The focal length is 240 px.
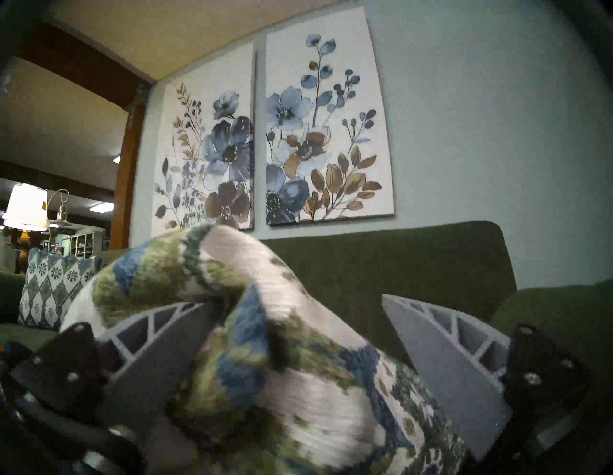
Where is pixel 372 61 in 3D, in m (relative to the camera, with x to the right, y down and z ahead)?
(0.345, -0.860, 1.055)

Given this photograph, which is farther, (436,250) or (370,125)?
(370,125)

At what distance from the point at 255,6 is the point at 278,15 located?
162 mm

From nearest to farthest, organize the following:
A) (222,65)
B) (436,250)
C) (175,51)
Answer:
(436,250)
(222,65)
(175,51)

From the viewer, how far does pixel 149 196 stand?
62.59 inches

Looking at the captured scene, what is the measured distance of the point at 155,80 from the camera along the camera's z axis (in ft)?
5.816

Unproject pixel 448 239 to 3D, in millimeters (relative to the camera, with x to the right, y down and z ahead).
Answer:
(392, 14, 597)

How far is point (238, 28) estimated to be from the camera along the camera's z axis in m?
1.396

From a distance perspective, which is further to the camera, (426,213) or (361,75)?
(361,75)

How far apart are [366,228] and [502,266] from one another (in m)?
0.559

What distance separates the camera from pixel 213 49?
1551mm

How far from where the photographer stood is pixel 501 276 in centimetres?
51.5

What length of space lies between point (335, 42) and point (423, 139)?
733 millimetres

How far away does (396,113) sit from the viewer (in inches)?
40.42

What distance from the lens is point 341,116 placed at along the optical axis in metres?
1.088

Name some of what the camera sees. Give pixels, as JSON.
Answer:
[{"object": "cushion", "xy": [265, 364]}]

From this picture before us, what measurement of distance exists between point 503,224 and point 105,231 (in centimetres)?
810.7

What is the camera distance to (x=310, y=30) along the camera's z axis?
119.6cm
